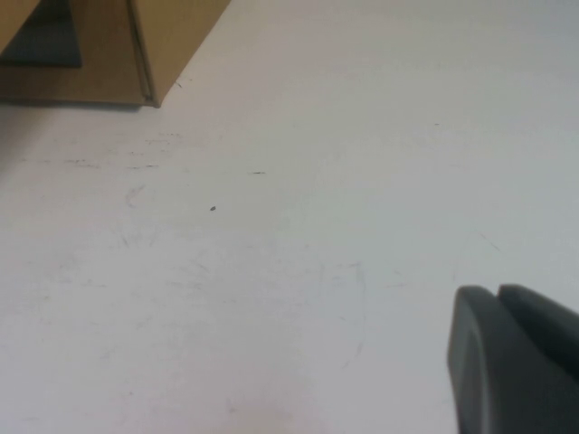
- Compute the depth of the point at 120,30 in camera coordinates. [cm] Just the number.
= 41.1
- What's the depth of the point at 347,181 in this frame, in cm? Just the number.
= 36.9
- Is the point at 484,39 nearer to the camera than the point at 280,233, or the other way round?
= point at 280,233
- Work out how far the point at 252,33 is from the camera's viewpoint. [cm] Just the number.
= 56.1
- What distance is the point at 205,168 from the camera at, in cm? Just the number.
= 38.6
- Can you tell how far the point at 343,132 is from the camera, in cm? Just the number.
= 41.4
